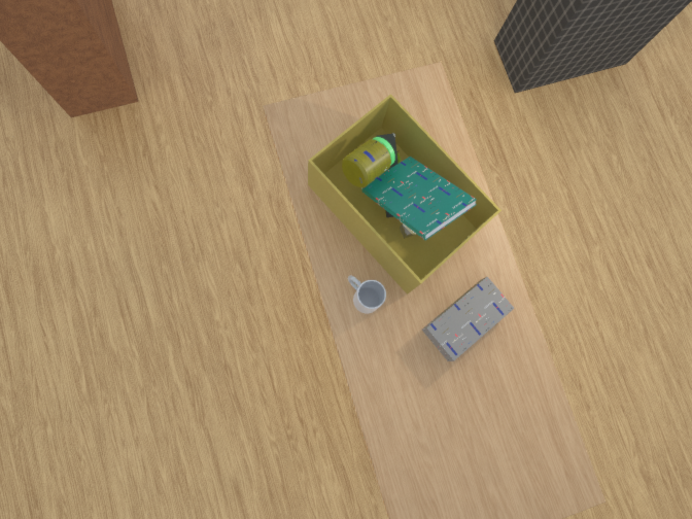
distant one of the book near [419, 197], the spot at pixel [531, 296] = The spot at pixel [531, 296].
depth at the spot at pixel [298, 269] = 2.19 m.
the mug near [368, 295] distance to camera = 1.36 m.
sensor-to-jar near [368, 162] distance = 1.22 m.
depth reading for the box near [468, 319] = 1.31 m.
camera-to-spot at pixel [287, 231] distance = 2.22 m.
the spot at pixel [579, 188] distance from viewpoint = 2.35 m.
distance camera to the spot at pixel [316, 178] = 1.30 m.
